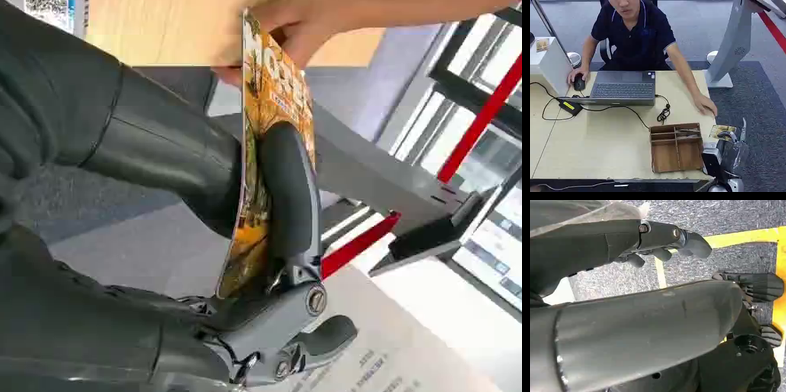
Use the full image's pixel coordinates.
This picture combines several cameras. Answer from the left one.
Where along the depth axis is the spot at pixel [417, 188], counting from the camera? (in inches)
approx. 46.4 inches

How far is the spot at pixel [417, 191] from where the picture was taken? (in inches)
approx. 46.0 inches

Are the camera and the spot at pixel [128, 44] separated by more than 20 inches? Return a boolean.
false

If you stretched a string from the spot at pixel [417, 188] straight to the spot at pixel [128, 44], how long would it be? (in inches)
approx. 42.3 inches

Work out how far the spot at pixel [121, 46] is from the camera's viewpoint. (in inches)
approx. 11.2 inches

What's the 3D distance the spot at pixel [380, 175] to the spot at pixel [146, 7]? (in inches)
approx. 41.5 inches

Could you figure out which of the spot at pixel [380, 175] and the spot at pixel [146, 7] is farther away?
the spot at pixel [380, 175]

